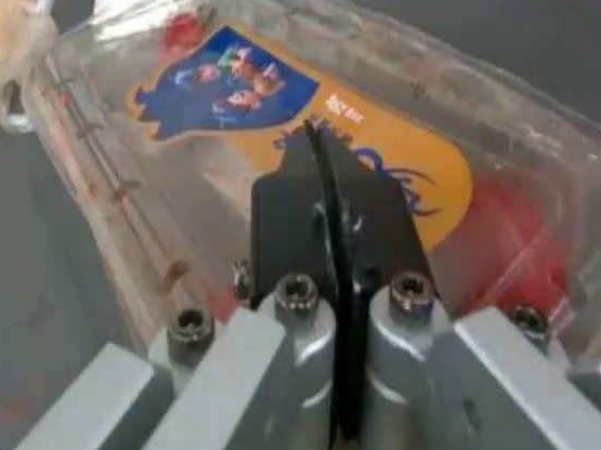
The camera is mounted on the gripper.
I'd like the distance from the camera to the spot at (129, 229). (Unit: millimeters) 188 millimeters
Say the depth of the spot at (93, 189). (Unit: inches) 8.0 inches
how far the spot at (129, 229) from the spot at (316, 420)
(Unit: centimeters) 11.5 centimeters
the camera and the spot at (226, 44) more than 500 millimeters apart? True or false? False
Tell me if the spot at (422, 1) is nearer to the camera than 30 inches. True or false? True
